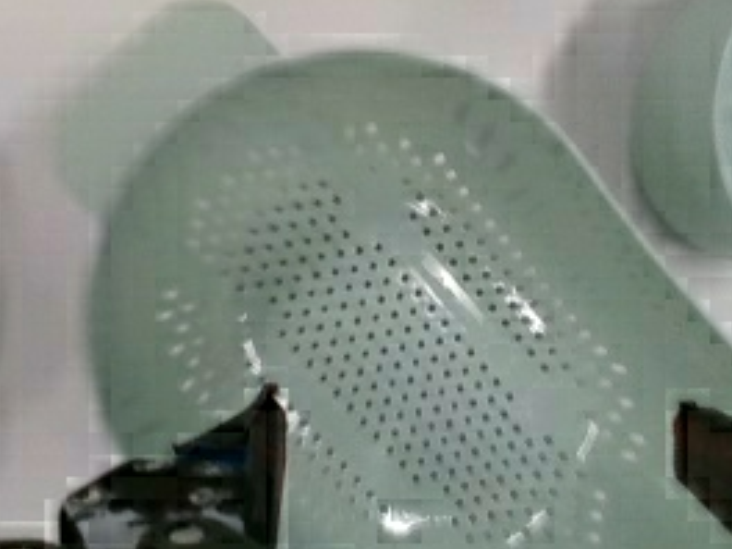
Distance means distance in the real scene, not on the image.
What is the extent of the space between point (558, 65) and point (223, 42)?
0.411 ft

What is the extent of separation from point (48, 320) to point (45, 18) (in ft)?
0.369

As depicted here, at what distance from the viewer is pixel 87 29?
31.3 centimetres

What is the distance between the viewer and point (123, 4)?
1.029 feet

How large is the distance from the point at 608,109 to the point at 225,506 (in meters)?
0.256

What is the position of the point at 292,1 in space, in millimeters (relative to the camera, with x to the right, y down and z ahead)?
(-28, -103, 321)

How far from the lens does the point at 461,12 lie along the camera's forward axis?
32.4 centimetres

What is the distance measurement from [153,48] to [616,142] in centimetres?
17.6

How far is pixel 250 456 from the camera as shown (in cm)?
12.5

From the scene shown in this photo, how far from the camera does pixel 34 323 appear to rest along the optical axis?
1.021 ft

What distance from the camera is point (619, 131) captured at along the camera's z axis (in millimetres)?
325

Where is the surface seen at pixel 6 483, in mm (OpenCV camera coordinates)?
(-132, 77, 310)

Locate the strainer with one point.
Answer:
(433, 347)

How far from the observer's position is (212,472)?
12.0cm

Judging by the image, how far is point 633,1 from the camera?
32.4 centimetres
